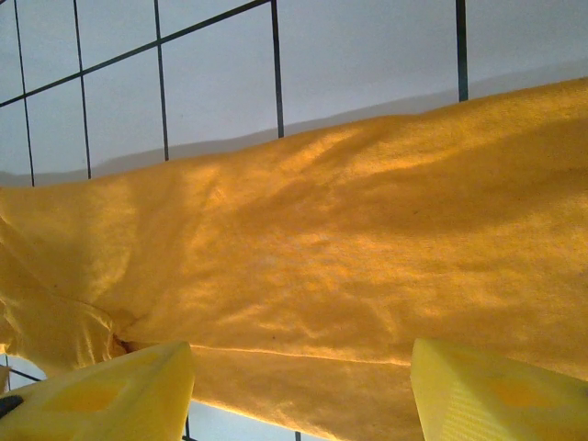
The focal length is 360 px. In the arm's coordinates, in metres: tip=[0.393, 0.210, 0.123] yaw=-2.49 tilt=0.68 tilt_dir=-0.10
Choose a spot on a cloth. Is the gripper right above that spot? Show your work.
Cloth: pixel (299, 256)
Spot straight below the gripper: (405, 286)
Error right in the picture ≈ -0.062 m
Error up in the picture ≈ 0.013 m
Picture right, in the arm's axes = (cos(yaw), sin(yaw)) = (cos(-2.49), sin(-2.49)) = (-0.795, -0.606)
Picture up, in the arm's axes = (-sin(yaw), cos(yaw)) = (0.606, -0.795)
Move = error right × picture right + error up × picture up = -0.062 × (-0.795, -0.606) + 0.013 × (0.606, -0.795) = (0.057, 0.027) m
Goal = tip + move = (0.393, 0.210) + (0.057, 0.027) = (0.450, 0.237) m
Length of the move = √(0.057² + 0.027²) = 0.063 m
Lined up (within 0.02 m)? 0.063 ≥ 0.02, so no
